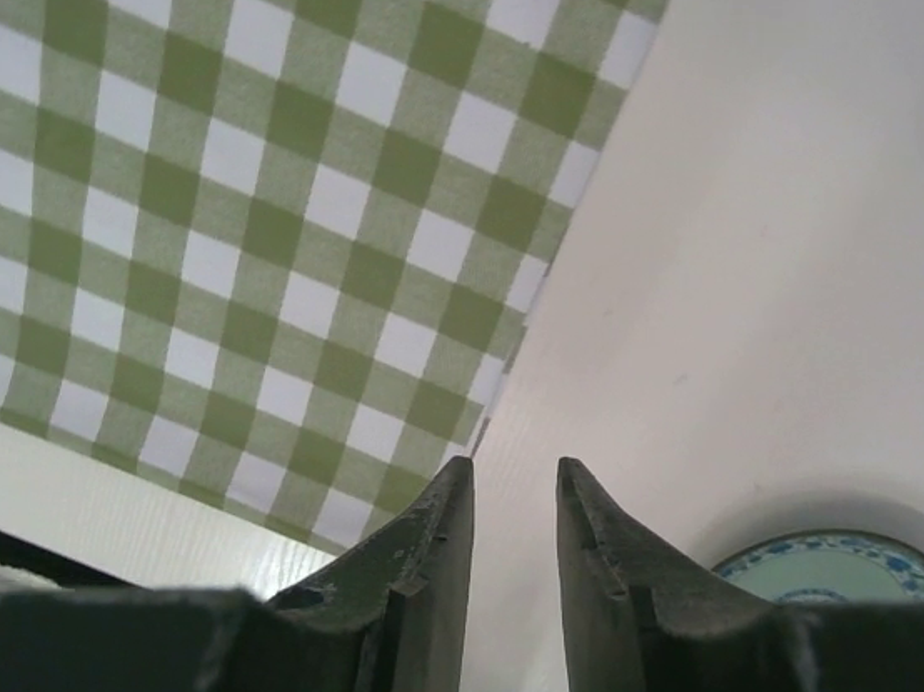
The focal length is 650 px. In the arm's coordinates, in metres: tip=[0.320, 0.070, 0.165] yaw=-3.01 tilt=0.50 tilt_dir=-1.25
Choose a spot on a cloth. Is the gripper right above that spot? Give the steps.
Cloth: at (276, 215)
Going straight down, the gripper lands at: (549, 297)
Offset right in the picture ≈ -0.122 m
Offset up in the picture ≈ 0.034 m
Picture right, in the arm's axes = (cos(yaw), sin(yaw)) = (cos(-3.01), sin(-3.01)) = (-0.991, -0.131)
Picture up, in the arm's axes = (-sin(yaw), cos(yaw)) = (0.131, -0.991)
Move = offset right × picture right + offset up × picture up = -0.122 × (-0.991, -0.131) + 0.034 × (0.131, -0.991) = (0.125, -0.018) m
Goal = tip + move = (0.320, 0.070) + (0.125, -0.018) = (0.445, 0.052) m
Length of the move = √(0.125² + (-0.018)²) = 0.126 m
Lined up (within 0.02 m)? 0.126 ≥ 0.02, so no
